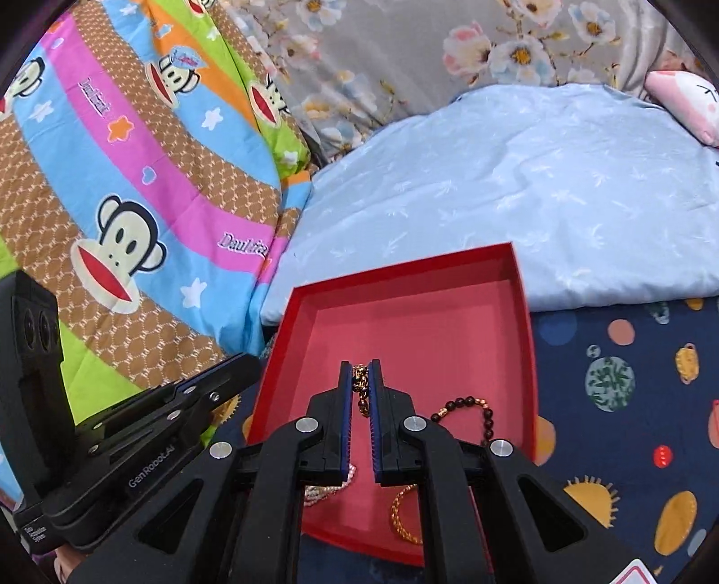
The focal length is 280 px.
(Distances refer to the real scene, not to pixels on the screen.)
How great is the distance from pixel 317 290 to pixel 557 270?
25.7cm

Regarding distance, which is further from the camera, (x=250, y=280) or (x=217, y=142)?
(x=217, y=142)

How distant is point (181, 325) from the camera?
401mm

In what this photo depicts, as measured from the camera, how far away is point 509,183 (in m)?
0.35

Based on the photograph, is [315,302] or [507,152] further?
[507,152]

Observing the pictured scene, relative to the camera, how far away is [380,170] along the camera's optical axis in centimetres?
61.1

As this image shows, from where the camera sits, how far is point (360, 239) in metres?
0.42

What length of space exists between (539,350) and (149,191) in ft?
2.19

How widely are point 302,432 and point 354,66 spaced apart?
1015mm

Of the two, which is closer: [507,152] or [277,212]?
[507,152]

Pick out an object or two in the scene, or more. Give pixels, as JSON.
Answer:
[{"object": "gold chain", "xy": [360, 388]}]

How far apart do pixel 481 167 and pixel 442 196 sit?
0.11 meters

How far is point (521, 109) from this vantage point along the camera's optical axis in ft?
1.75

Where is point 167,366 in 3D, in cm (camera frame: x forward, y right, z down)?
(34.7, -29.9, 10.0)

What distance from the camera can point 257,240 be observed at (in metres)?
0.51

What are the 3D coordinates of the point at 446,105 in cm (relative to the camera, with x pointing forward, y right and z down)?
(73.7, 28.7, -66.6)

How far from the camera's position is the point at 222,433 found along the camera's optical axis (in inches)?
12.87

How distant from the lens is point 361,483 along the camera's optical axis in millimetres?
201
